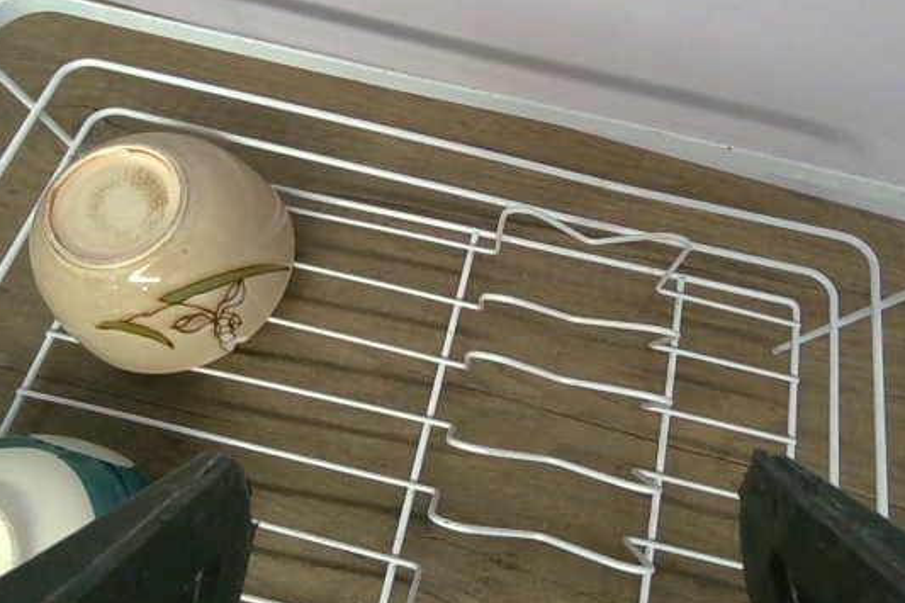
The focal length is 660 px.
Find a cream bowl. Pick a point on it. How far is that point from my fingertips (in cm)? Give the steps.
Where the fingertips would meet: at (496, 494), depth ≈ 9.5 cm
Cream bowl: at (162, 238), depth ≈ 27.4 cm
Forward = object depth - fingertip depth = 27.4 - 9.5 = 17.9 cm
Right of the fingertips ≈ -13.6 cm
Down from the fingertips ≈ -4.1 cm
Total distance = √(forward² + right² + down²) = √(17.9² + (-13.6)² + (-4.1)²) = 22.9 cm
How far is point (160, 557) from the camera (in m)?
0.070
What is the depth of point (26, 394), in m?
0.316
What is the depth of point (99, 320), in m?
0.274
